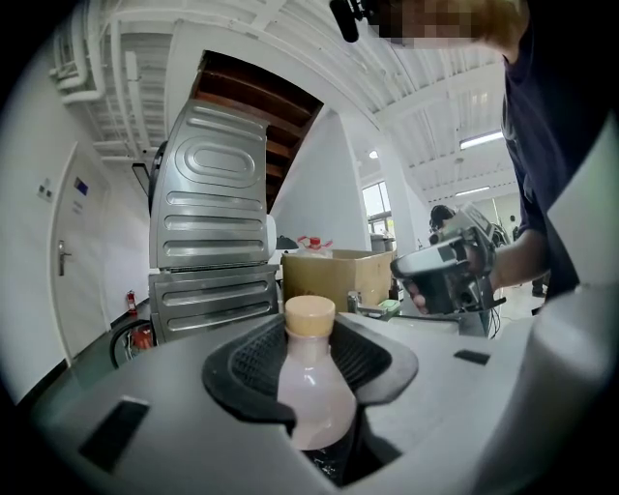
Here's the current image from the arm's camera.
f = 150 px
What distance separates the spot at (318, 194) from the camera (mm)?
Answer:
1547 millimetres
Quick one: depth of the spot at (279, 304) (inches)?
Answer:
26.0 inches
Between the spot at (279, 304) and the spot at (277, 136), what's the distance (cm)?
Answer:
173.1 centimetres
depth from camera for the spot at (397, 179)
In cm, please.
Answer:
165.0 centimetres
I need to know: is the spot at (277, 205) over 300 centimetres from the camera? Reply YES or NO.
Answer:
NO
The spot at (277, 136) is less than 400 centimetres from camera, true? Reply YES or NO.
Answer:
YES
